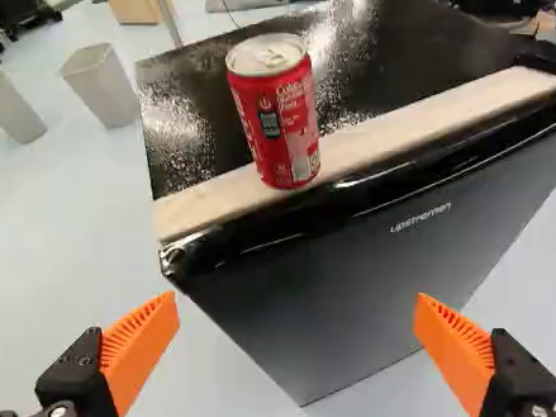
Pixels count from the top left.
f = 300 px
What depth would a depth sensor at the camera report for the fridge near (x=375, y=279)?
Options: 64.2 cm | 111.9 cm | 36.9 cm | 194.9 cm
36.9 cm
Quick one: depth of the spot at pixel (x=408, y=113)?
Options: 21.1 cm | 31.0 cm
31.0 cm
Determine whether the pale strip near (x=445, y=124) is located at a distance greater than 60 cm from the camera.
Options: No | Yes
No
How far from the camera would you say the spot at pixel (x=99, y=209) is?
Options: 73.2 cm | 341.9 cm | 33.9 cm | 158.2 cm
158.2 cm
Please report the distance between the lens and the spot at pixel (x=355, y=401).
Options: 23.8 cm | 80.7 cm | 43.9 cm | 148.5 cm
80.7 cm
